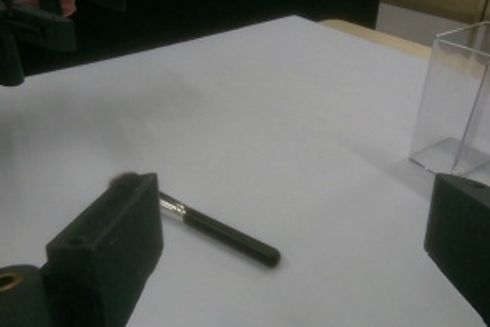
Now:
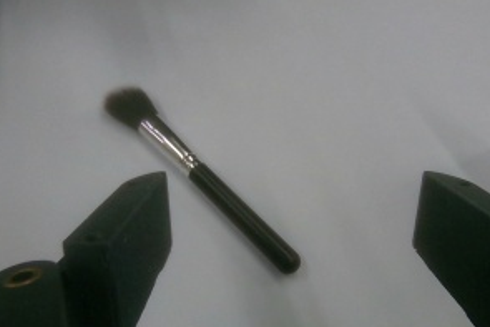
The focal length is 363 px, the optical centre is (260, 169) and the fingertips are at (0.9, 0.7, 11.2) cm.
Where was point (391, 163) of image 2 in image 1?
[334, 181]
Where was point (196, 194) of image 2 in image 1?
[192, 233]
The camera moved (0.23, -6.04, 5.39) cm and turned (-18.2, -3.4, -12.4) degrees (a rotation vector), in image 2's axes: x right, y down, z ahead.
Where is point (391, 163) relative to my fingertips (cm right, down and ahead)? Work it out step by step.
Match in image 1: (334, 181)
Lens distortion: small
Without the rotation = (334, 181) rotated by (18.2, 3.4, 12.4) degrees = (368, 82)
Parallax in y = 82 - 163 = -81 px
Pixels from centre = 82 - 169 = -87 px
Depth = (focal length · move down - pixels from centre · move ahead) / parallax = (363 · (-6.04) - (-87) · 5.39) / (-81) = (-2192.52 - (-468.93)) / (-81) = -1723.59 / (-81) = 21.3 cm
Right of the camera = (x - centre x) · depth / focal length = (391 - 260) · 21.3 / 363 = 7.7 cm
Down from the camera = (y - centre y) · depth / focal length = (163 - 169) · 21.3 / 363 = -0.4 cm
From the fingertips = (right, down, depth) - fingertips = (7.7, -0.4, 21.3) - (0.9, 0.7, 11.2) = (6.8, -1.1, 10.1) cm
Between the fingers? no
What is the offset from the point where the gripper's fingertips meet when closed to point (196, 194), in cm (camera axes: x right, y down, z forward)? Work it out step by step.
Match in image 1: (192, 233)
Lens distortion: small
Without the rotation = (192, 233) rotated by (18.2, 3.4, 12.4) degrees = (214, 104)
Parallax in y = 104 - 194 = -90 px
Pixels from centre = 104 - 169 = -65 px
Depth = (focal length · move down - pixels from centre · move ahead) / parallax = (363 · (-6.04) - (-65) · 5.39) / (-90) = (-2192.52 - (-350.35)) / (-90) = -1842.17 / (-90) = 20.5 cm
Right of the camera = (x - centre x) · depth / focal length = (196 - 260) · 20.5 / 363 = -3.6 cm
Down from the camera = (y - centre y) · depth / focal length = (194 - 169) · 20.5 / 363 = 1.4 cm
From the fingertips = (right, down, depth) - fingertips = (-3.6, 1.4, 20.5) - (0.9, 0.7, 11.2) = (-4.5, 0.7, 9.3) cm
Between the fingers? no
